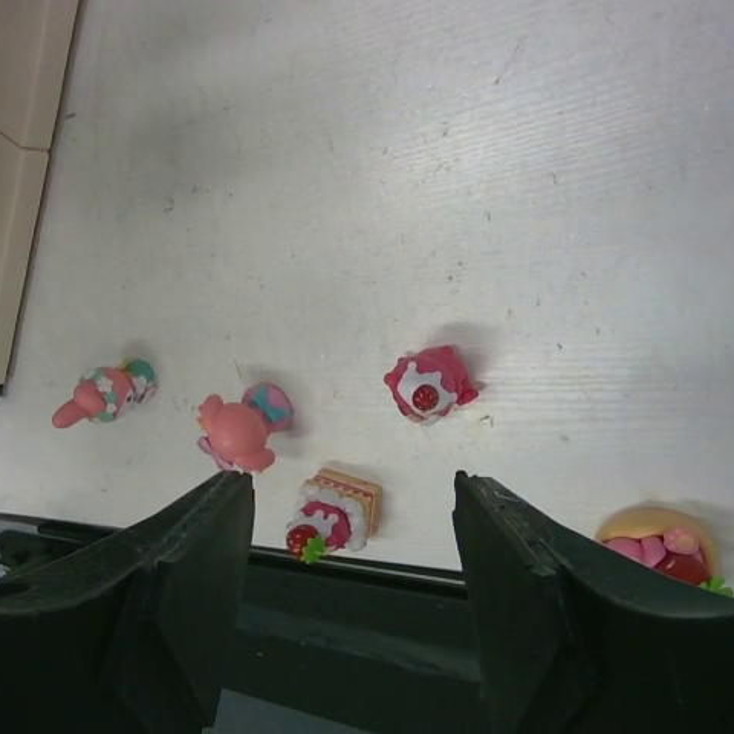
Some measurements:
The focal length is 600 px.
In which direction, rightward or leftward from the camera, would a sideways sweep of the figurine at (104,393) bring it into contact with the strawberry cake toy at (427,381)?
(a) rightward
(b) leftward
a
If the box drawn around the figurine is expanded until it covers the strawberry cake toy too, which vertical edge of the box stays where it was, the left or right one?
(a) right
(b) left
b
